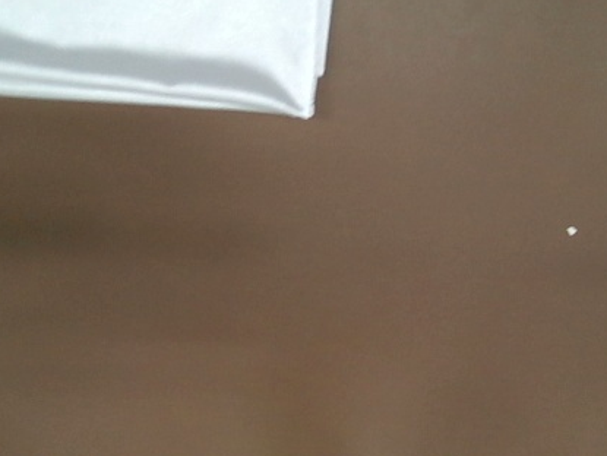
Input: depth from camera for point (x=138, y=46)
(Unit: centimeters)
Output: That's 52.6 centimeters.
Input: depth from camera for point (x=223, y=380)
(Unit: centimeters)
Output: That's 64.1 centimeters.
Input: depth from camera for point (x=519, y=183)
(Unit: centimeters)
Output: That's 60.9 centimeters.
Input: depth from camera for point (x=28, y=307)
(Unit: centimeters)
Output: That's 59.3 centimeters.
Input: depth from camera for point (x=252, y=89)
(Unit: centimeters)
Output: That's 54.2 centimeters.
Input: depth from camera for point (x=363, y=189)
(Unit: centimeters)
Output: That's 59.3 centimeters.
